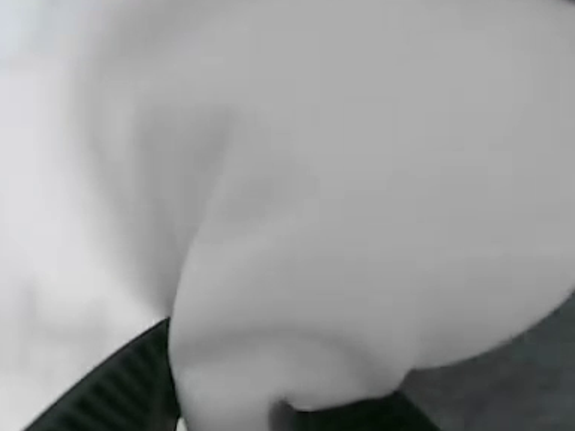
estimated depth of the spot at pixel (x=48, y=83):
13.8 cm.
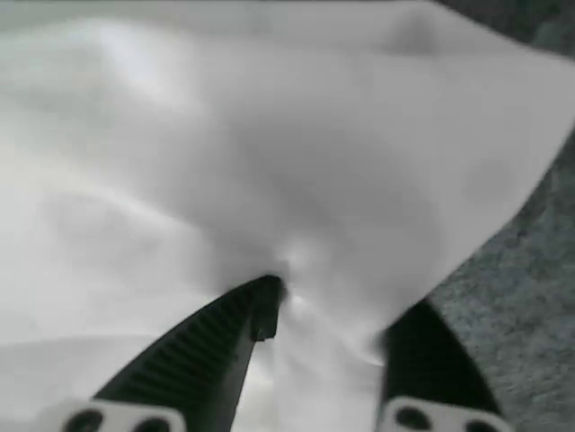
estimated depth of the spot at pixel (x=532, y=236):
11.3 cm.
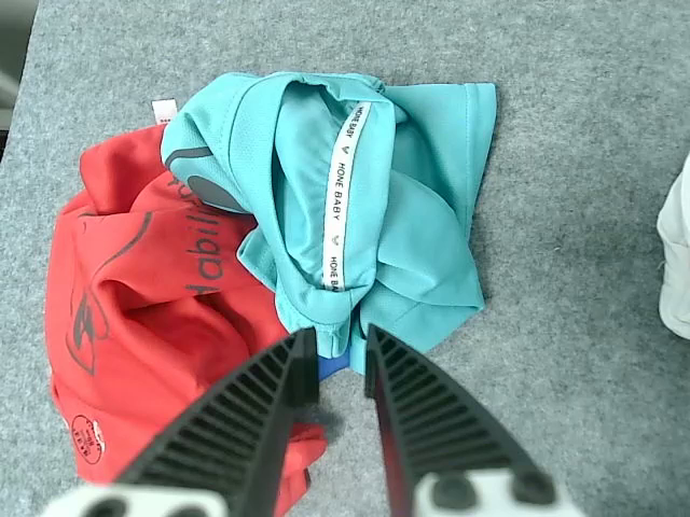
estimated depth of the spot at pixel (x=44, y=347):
37.7 cm.
